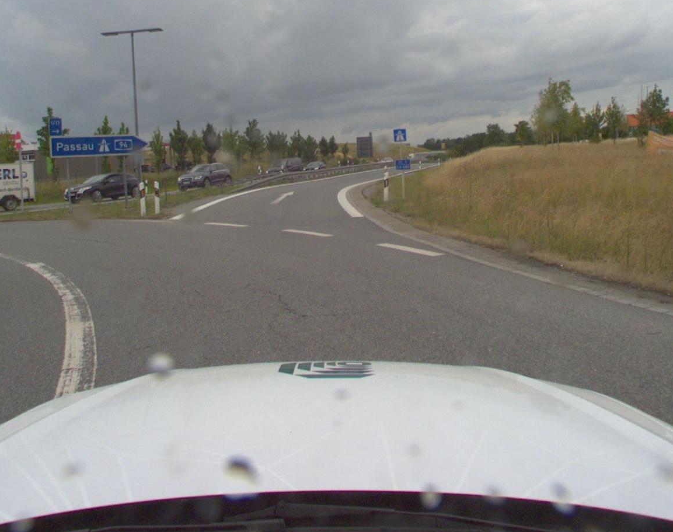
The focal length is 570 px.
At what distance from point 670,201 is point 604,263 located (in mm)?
3847

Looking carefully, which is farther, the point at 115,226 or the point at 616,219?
the point at 115,226

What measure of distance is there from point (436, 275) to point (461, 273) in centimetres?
38

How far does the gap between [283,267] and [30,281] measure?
11.0 feet

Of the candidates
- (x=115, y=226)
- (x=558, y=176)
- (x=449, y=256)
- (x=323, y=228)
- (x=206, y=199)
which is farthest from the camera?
(x=206, y=199)

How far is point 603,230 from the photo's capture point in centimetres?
871

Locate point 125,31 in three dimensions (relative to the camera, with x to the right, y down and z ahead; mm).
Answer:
(-8728, -9341, 21522)

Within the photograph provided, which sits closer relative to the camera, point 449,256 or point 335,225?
point 449,256

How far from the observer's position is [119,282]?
7418 mm

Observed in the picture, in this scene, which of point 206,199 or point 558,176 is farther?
point 206,199

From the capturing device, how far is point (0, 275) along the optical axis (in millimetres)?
7996

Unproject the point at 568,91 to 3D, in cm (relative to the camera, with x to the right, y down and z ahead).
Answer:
(1679, -1245, 4018)

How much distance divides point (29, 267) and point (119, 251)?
5.24 feet

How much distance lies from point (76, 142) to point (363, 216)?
38.9ft

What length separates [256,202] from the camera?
20.3 metres

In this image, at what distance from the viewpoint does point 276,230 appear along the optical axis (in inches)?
474

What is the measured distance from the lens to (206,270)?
7.95 metres

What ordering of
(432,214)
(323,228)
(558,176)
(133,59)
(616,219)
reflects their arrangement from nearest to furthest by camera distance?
(616,219) → (323,228) → (432,214) → (558,176) → (133,59)

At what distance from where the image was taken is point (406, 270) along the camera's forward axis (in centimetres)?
748

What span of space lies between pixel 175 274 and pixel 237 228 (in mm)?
5122

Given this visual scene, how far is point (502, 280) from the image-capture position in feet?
22.2

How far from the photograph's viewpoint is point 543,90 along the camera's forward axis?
161 feet

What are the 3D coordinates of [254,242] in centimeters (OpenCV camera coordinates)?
(-153, -46, 1045)
